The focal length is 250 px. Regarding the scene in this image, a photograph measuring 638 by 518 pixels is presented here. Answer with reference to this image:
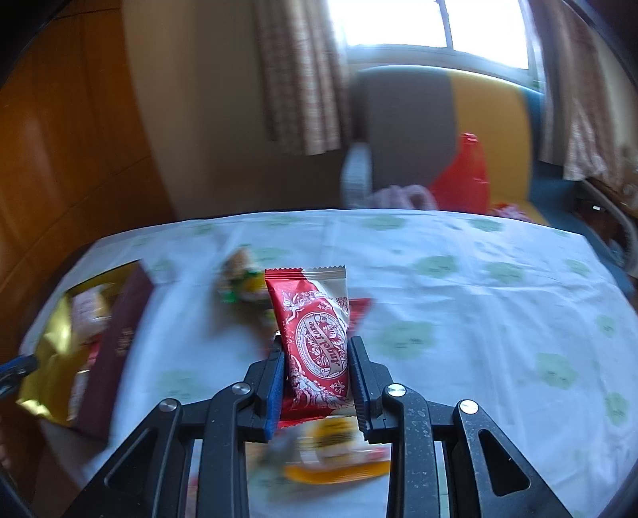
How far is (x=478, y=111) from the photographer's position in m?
0.639

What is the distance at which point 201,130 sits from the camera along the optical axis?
3.910ft

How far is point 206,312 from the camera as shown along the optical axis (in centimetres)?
28.7

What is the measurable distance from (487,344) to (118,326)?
421mm

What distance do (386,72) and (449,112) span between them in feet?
0.941

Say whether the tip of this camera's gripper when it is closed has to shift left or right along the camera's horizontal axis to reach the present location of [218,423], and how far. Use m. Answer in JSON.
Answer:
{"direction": "left", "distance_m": 0.030}

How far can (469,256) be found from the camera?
0.290 meters

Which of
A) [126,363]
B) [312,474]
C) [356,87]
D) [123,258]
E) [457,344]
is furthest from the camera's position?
[356,87]

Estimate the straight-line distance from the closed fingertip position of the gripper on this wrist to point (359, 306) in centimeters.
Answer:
14.0

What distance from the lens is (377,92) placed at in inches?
28.71

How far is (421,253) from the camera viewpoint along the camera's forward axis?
12.20 inches

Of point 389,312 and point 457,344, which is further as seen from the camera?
point 389,312

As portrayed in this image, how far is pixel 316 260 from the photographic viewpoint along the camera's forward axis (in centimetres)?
32.8

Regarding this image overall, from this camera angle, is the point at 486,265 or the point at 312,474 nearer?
the point at 312,474

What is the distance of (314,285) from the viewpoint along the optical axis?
0.437 feet

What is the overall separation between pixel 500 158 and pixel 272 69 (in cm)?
102.4

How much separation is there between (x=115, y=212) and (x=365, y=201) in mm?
1516

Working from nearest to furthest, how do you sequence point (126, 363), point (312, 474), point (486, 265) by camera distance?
point (312, 474) < point (126, 363) < point (486, 265)

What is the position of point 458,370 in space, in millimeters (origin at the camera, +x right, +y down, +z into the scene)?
(130, 85, 186)

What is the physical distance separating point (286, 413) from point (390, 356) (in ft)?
0.485

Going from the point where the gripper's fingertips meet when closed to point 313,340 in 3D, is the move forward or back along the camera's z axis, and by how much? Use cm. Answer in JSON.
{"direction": "back", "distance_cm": 2.1}

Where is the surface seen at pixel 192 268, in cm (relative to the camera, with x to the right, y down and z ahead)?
(-19.8, -1.6, 35.8)

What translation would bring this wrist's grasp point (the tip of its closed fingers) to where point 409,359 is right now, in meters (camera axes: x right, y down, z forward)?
(0.084, 0.039, 0.078)

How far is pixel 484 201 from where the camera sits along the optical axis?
0.518 metres

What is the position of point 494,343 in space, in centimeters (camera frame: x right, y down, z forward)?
(18.0, 6.6, 19.5)

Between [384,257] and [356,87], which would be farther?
[356,87]

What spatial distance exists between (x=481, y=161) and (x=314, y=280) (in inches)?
24.88
